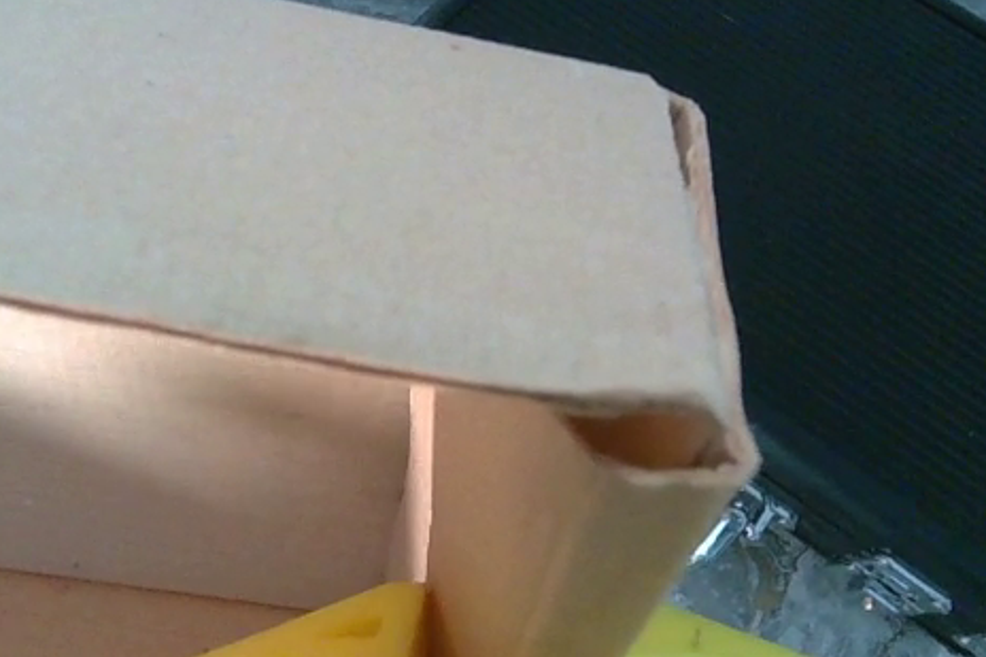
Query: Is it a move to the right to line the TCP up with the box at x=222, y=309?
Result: no
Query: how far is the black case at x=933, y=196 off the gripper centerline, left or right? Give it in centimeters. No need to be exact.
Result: Approximately 16 cm to the right.
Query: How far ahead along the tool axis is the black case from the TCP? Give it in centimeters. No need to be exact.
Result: Close to 21 cm.
